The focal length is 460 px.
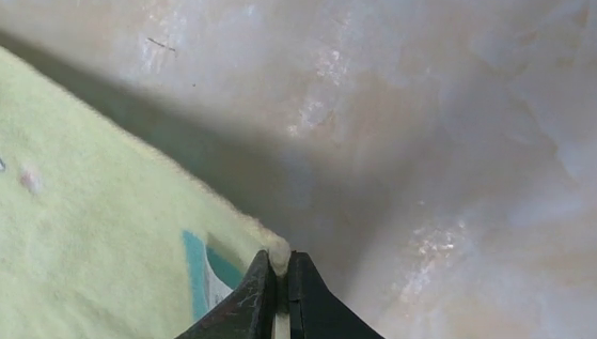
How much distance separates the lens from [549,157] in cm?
14.8

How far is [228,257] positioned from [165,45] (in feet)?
0.284

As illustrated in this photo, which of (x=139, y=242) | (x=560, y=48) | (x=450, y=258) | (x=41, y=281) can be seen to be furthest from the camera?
(x=41, y=281)

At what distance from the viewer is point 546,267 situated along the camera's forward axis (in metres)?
0.159

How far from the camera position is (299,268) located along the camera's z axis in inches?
4.80

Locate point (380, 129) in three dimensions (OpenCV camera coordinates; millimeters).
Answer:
(29, -14, 164)

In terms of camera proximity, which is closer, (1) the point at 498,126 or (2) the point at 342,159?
(1) the point at 498,126

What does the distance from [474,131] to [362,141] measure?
3.8 cm

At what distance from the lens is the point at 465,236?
0.541 ft

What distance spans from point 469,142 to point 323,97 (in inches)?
2.07

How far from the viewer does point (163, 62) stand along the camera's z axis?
184 mm

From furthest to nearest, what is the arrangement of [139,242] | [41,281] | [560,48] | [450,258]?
[41,281] > [139,242] > [450,258] > [560,48]

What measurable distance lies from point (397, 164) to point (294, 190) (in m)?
0.042

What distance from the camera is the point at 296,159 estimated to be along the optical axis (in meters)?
0.178

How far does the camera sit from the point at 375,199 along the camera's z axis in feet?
0.565

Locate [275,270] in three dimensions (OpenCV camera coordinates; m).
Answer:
(-0.006, 0.028, 0.126)

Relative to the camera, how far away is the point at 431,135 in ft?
0.519

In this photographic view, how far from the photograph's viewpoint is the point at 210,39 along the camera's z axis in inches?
6.88

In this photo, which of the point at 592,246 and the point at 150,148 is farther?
the point at 150,148

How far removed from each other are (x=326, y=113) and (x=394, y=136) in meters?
0.026

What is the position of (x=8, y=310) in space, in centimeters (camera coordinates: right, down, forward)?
(-17.4, 8.4, 27.0)
